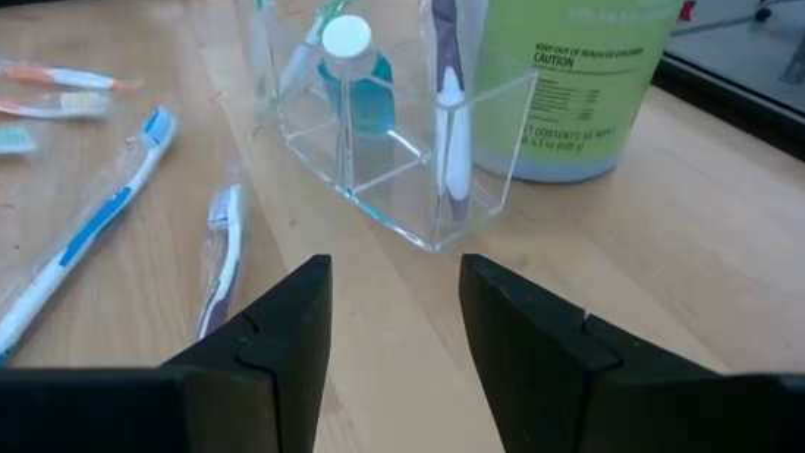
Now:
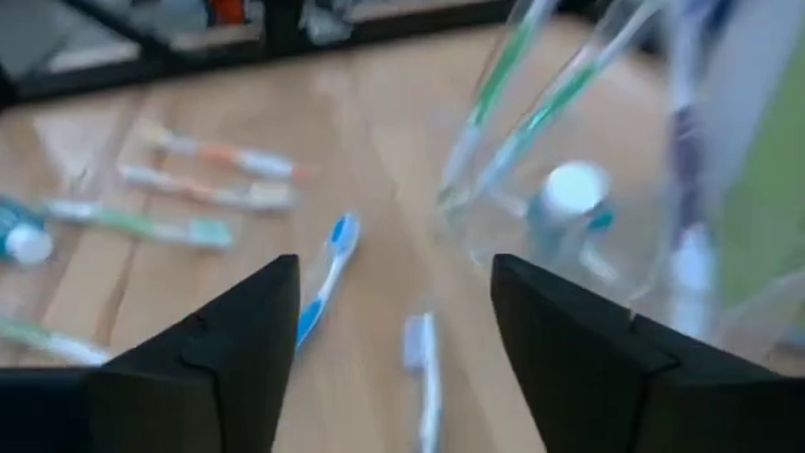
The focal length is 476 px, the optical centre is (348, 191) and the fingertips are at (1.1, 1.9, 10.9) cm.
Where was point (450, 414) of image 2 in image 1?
[250, 264]
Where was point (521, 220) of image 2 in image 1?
[328, 101]
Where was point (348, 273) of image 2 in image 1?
[162, 164]
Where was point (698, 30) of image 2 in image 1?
out of view
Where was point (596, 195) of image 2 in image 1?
[362, 43]
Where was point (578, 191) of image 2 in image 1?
[346, 40]
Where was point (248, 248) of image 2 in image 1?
[57, 153]
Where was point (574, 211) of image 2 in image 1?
[342, 59]
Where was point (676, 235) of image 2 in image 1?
[439, 75]
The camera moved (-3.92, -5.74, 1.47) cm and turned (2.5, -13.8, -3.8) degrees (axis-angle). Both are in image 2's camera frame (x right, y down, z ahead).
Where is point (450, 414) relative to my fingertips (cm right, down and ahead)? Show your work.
In image 1: (250, 264)
Lens distortion: small
With the camera's turn undone = (250, 264) rotated by (-2.5, 13.8, 3.8) degrees = (360, 281)
Parallax in y = 281 - 414 = -133 px
Pixels from centre = 281 - 191 = 90 px
Depth = (focal length * move down - pixels from centre * move ahead) / parallax = (476 * (-5.74) - 90 * 1.47) / (-133) = (-2732.24 - 132.3) / (-133) = -2864.54 / (-133) = 21.5 cm
Right of the camera = (x - centre x) * depth / focal length = (450 - 348) * 21.5 / 476 = 4.6 cm
Down from the camera = (y - centre y) * depth / focal length = (414 - 191) * 21.5 / 476 = 10.1 cm
From the fingertips = (right, down, depth) - fingertips = (4.6, 10.1, 21.5) - (1.1, 1.9, 10.9) = (3.5, 8.2, 10.6) cm
Would closing now pinch that exact spot? no
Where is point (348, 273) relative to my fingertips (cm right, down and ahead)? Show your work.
In image 1: (162, 164)
Lens distortion: small
With the camera's turn undone = (162, 164) rotated by (-2.5, 13.8, 3.8) degrees = (286, 178)
Parallax in y = 178 - 273 = -95 px
Pixels from centre = 178 - 191 = -13 px
Depth = (focal length * move down - pixels from centre * move ahead) / parallax = (476 * (-5.74) - (-13) * 1.47) / (-95) = (-2732.24 - (-19.11)) / (-95) = -2713.13 / (-95) = 28.6 cm
Right of the camera = (x - centre x) * depth / focal length = (348 - 348) * 28.6 / 476 = 0.0 cm
Down from the camera = (y - centre y) * depth / focal length = (273 - 191) * 28.6 / 476 = 4.9 cm
From the fingertips = (right, down, depth) - fingertips = (0.0, 4.9, 28.6) - (1.1, 1.9, 10.9) = (-1.1, 3.0, 17.7) cm
Would closing now pinch that exact spot? no
